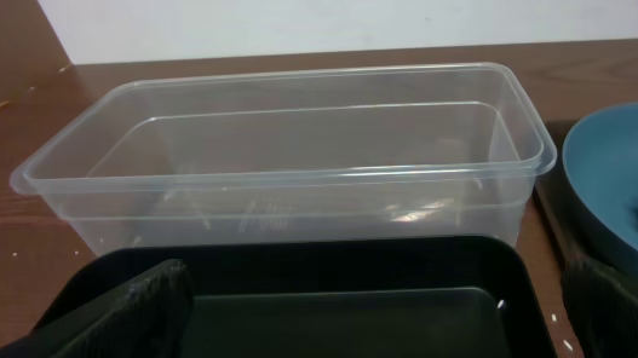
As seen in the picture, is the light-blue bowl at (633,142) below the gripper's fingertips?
no
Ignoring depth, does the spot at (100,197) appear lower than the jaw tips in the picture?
no
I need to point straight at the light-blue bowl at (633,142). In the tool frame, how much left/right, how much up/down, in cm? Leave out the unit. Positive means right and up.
[22.1, -7.8]
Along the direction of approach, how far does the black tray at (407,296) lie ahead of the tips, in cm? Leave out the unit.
11.6
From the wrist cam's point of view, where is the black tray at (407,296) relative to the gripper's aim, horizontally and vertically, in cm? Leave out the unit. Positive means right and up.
[1.9, -13.3]
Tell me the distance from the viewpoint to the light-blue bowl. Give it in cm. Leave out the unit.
33.8
